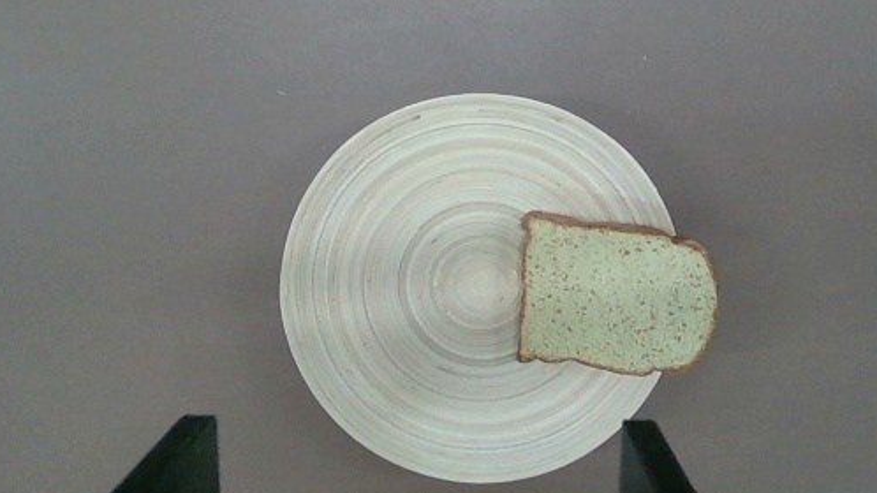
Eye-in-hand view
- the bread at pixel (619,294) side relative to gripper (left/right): right
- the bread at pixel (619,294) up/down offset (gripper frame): 5 cm down
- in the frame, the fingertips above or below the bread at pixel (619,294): below
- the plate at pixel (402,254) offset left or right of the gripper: 4 cm left
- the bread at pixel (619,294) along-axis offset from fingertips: 33 cm
